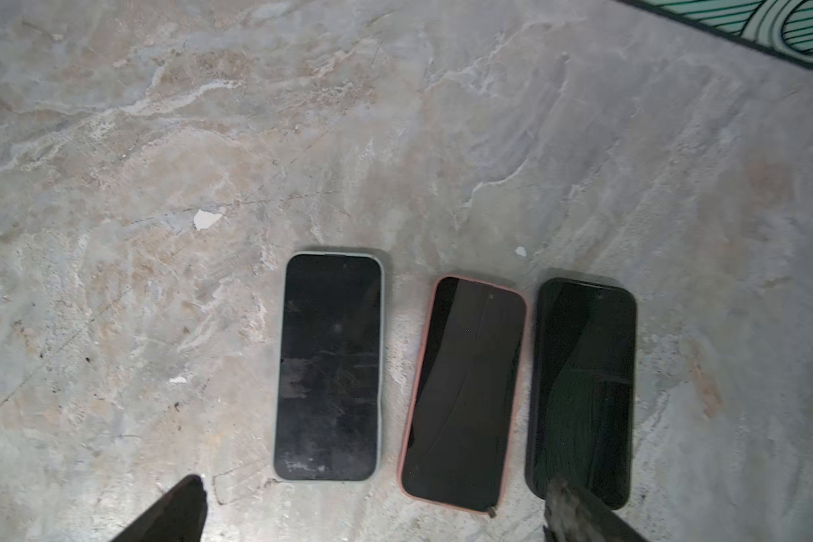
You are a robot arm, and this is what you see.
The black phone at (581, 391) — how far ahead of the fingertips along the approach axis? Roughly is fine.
Roughly 5 in
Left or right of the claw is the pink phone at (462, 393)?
Right
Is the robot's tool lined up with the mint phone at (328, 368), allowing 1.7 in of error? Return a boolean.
False
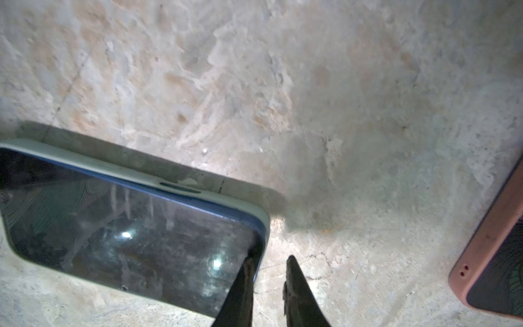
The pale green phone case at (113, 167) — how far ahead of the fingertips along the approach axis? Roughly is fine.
Roughly 1 in
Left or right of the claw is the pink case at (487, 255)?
Right
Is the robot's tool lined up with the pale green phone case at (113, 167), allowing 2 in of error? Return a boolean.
False
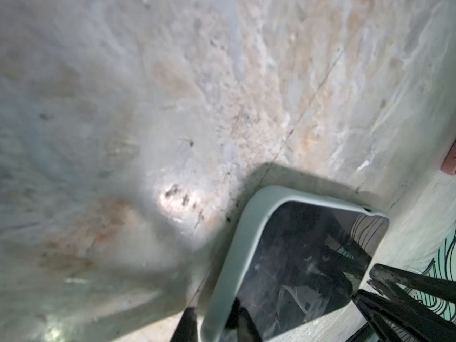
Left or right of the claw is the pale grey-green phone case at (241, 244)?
Right
